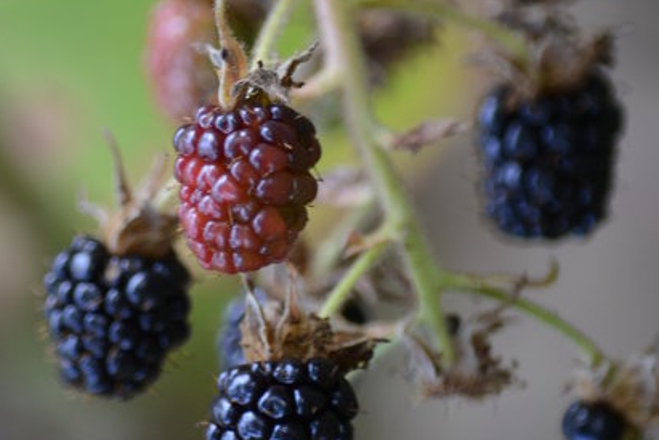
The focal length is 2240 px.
The ripe black blackberry at [114, 315] appears at a camera distance of 9 inches.
Measured from the camera, the green stem at [343, 28] is 9 inches away.
In this image, the depth of the blackberry at [244, 182] is roughly 8 inches.
